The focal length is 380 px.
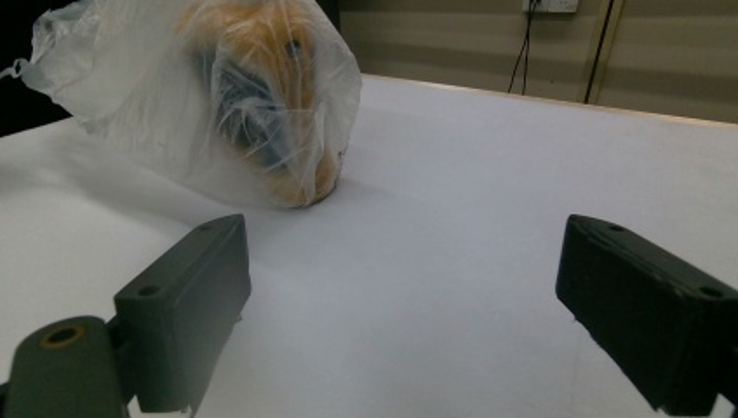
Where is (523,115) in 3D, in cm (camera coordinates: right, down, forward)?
(16.2, -9.7, 39.6)

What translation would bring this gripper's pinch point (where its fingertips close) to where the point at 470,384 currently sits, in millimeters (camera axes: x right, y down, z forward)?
(37, 72, 56)

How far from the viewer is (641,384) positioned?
7.3cm

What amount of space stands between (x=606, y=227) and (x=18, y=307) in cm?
31.5

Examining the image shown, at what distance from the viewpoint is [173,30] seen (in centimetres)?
25.4

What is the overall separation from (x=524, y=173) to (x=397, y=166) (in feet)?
0.344

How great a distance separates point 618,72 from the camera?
49.92 inches

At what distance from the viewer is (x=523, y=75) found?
1419mm

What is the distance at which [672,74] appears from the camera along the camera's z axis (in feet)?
3.925

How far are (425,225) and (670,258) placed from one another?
0.630 ft

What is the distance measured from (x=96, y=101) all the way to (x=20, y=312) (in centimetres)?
16.2

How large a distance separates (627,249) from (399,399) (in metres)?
0.123

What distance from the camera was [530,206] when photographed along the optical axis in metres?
0.271

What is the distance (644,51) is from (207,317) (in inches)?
60.87

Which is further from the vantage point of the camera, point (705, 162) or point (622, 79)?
point (622, 79)

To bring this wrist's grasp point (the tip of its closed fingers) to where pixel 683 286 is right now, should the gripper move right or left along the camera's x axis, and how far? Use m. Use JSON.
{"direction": "right", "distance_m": 0.045}

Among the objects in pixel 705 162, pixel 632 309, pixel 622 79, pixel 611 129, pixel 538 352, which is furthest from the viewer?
pixel 622 79

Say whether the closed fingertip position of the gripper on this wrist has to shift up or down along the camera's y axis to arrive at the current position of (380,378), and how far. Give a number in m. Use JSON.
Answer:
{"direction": "down", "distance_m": 0.072}

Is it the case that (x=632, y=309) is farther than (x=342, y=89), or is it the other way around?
(x=342, y=89)

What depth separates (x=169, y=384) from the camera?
0.223 ft

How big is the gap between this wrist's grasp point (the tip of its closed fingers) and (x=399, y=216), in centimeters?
16.3

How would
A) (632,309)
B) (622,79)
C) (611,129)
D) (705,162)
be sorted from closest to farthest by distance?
(632,309), (705,162), (611,129), (622,79)

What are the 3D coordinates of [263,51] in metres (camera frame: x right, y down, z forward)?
(-0.063, -0.094, 0.225)

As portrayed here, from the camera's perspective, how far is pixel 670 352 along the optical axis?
6.6 cm

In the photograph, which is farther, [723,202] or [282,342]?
[723,202]

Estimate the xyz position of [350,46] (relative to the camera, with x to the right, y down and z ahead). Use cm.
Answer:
(-8.1, -74.6, 173.7)

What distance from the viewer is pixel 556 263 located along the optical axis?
22.4cm
